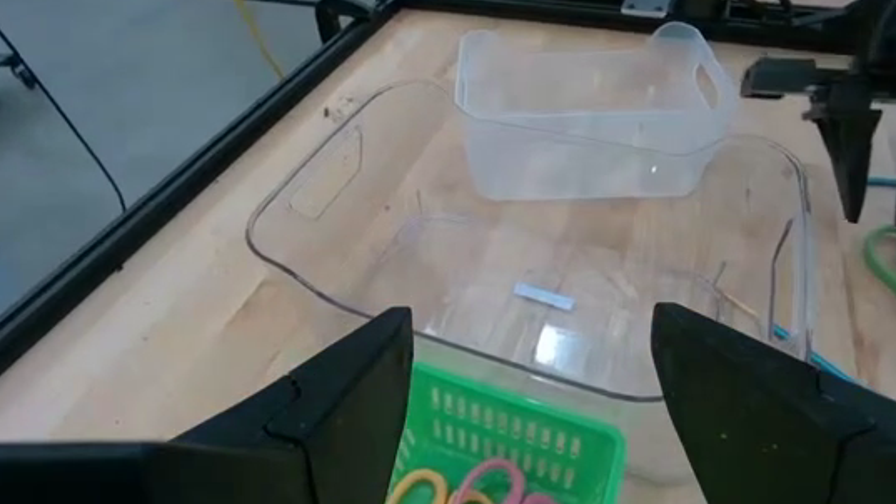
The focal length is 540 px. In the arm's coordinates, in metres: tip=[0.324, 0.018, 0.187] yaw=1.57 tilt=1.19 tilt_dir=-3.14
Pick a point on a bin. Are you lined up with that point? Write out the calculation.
Bin: at (574, 297)
Where the gripper would land if it went straight down: below the picture
Offset right in the picture ~ 0.050 m
Offset up in the picture ~ 0.164 m
Picture right, in the arm's axes = (cos(yaw), sin(yaw)) = (cos(1.57), sin(1.57)) = (0.001, 1.000)
Picture up, in the arm's axes = (-sin(yaw), cos(yaw)) = (-1.000, 0.001)
Move = offset right * picture right + offset up * picture up = 0.050 * (0.001, 1.000) + 0.164 * (-1.000, 0.001) = (-0.164, 0.050) m
Goal = tip + move = (0.324, 0.018) + (-0.164, 0.050) = (0.160, 0.068) m
Distance to move = sqrt((-0.164)**2 + 0.050**2) = 0.171 m
Lined up (within 0.02 m)? 0.171 >= 0.02, so no
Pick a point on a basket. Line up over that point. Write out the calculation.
Basket: at (508, 433)
Where the gripper would land if it went straight down: below the picture
Offset right in the picture ~ 0.001 m
Offset up in the picture ~ 0.056 m
Picture right, in the arm's axes = (cos(yaw), sin(yaw)) = (cos(1.57), sin(1.57)) = (0.001, 1.000)
Picture up, in the arm's axes = (-sin(yaw), cos(yaw)) = (-1.000, 0.001)
Move = offset right * picture right + offset up * picture up = 0.001 * (0.001, 1.000) + 0.056 * (-1.000, 0.001) = (-0.056, 0.001) m
Goal = tip + move = (0.324, 0.018) + (-0.056, 0.001) = (0.268, 0.019) m
Distance to move = sqrt((-0.056)**2 + 0.001**2) = 0.056 m
Lined up already (within 0.02 m)? 0.056 >= 0.02, so no
